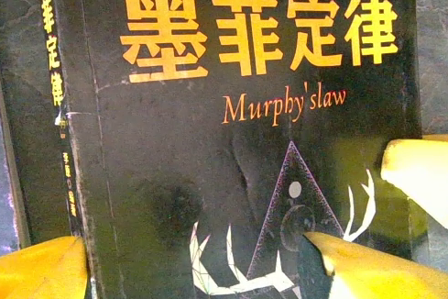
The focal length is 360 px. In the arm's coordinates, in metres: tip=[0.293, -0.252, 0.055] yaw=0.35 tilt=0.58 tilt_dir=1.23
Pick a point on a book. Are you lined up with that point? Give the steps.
Book: pixel (230, 45)
Spot straight below the gripper: (181, 239)
Gap right in the image: about 0.018 m
Gap up in the image: about 0.058 m
Image right, in the arm's axes = (cos(yaw), sin(yaw)) = (cos(0.35), sin(0.35)) = (0.939, 0.343)
Image up, in the arm's axes = (-sin(yaw), cos(yaw)) = (-0.343, 0.939)
Move = gap right * image right + gap up * image up = 0.018 * (0.939, 0.343) + 0.058 * (-0.343, 0.939) = (-0.003, 0.061) m
Target = tip + move = (0.293, -0.252) + (-0.003, 0.061) = (0.290, -0.191) m
Length of the move = sqrt((-0.003)^2 + 0.061^2) = 0.061 m
Lined up (within 0.02 m)? 0.061 >= 0.02, so no
